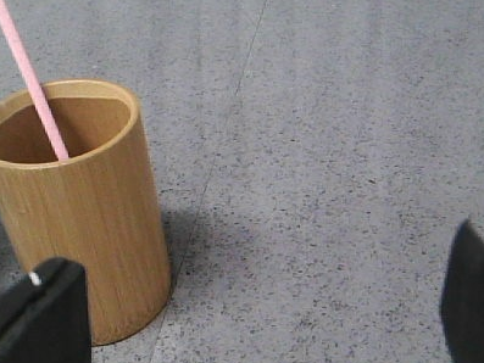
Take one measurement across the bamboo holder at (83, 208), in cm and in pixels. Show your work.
True size ≈ 7.7 cm
Edges: (10, 239), (154, 183)
Apparent size = √((154 − 10)² + (239 − 183)²) = 155 px
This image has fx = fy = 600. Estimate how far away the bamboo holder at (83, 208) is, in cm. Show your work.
Distance from the camera = focal length × true size ÷ apparent size = 600 × 7.7 ÷ 155 = 29.8 cm
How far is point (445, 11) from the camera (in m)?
0.673
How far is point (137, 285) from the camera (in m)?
0.334
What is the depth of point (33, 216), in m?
0.289
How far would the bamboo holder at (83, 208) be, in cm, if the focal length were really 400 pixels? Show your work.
Distance from the camera = focal length × true size ÷ apparent size = 400 × 7.7 ÷ 155 = 19.9 cm
